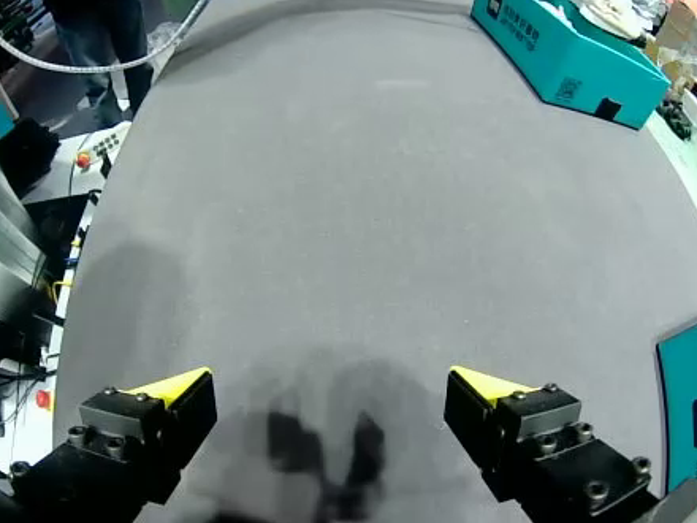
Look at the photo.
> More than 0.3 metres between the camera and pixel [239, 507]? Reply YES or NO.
NO.
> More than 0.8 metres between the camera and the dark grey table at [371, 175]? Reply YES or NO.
NO.
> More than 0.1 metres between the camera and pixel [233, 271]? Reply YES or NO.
YES.
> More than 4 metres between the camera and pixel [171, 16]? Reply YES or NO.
NO.
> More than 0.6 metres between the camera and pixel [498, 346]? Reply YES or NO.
NO.
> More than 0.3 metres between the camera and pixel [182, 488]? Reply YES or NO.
NO.
